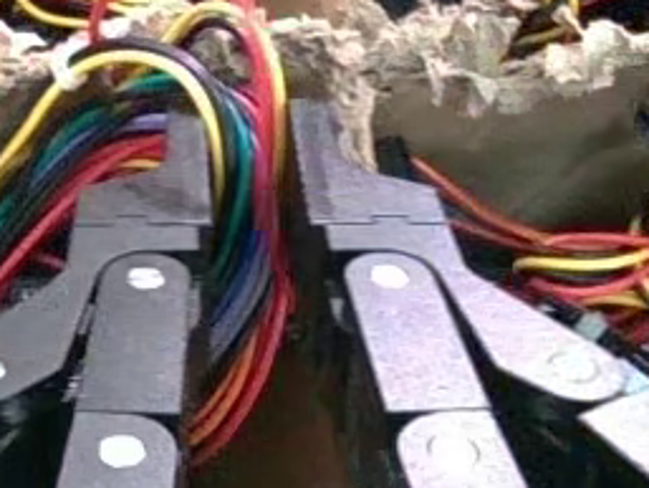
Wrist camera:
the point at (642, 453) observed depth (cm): 9.3
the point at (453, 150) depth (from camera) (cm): 20.0
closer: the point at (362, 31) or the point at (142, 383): point at (142, 383)
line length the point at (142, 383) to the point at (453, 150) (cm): 11.5
